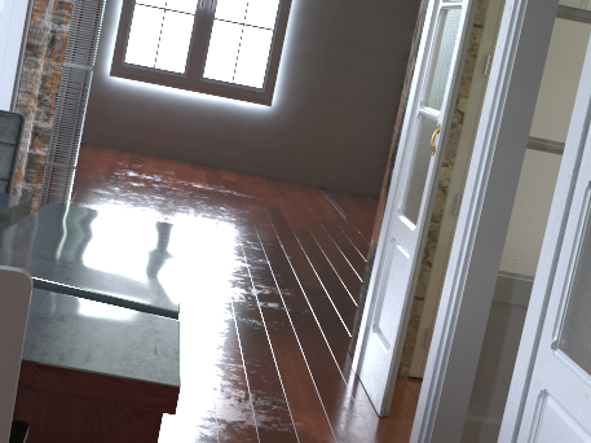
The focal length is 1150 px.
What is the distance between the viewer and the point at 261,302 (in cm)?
592

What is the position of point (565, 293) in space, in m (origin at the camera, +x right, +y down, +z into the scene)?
(0.65, 0.17, 2.85)

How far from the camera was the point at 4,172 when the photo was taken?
3860mm

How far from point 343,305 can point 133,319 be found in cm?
374

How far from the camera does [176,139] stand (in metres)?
11.1

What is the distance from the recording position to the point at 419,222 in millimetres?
4370

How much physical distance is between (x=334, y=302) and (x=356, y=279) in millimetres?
787

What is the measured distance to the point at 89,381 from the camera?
2.17m

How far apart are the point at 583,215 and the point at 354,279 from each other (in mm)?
4248

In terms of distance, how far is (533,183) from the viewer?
3815 mm

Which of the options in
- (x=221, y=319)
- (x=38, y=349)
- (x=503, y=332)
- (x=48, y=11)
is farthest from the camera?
(x=221, y=319)

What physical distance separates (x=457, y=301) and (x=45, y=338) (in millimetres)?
1771

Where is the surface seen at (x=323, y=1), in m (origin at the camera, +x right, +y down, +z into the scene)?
(0.27, -2.11, 10.97)

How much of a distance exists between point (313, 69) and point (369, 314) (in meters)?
6.42

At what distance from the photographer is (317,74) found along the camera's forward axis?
436 inches

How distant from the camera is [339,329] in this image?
5.71 m

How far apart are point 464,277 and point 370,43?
7590 millimetres

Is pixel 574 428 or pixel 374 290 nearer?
pixel 574 428

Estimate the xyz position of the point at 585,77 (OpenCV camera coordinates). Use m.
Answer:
(0.72, -0.36, 2.91)

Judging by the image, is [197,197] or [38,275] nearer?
[38,275]

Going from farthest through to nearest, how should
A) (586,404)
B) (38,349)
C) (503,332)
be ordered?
(503,332) > (586,404) > (38,349)

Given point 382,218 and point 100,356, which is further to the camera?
point 382,218

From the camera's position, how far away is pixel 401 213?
4761 millimetres
